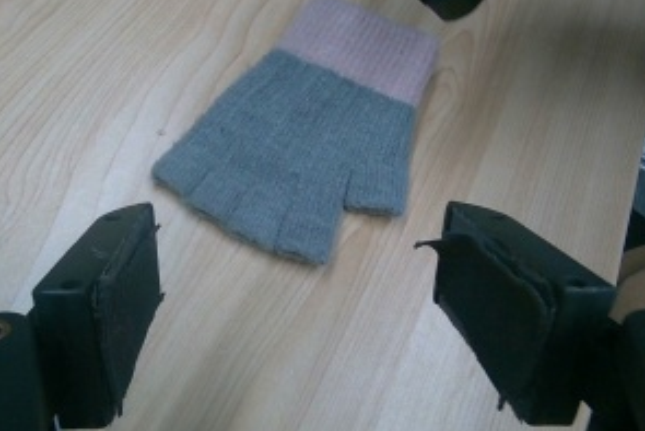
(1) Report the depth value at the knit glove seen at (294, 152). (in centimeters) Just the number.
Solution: 23.5
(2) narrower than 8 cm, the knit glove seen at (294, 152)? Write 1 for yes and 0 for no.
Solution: 0
